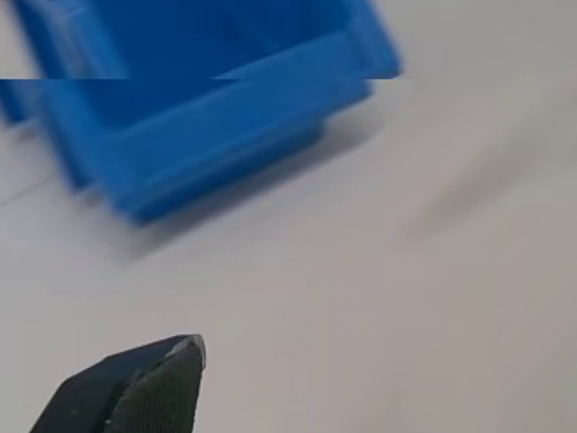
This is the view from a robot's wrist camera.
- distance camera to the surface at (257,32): 14.5 in
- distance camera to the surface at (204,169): 11.3 in
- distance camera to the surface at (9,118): 15.7 in
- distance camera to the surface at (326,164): 12.1 in
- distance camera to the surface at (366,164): 11.9 in
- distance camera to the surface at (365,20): 11.4 in
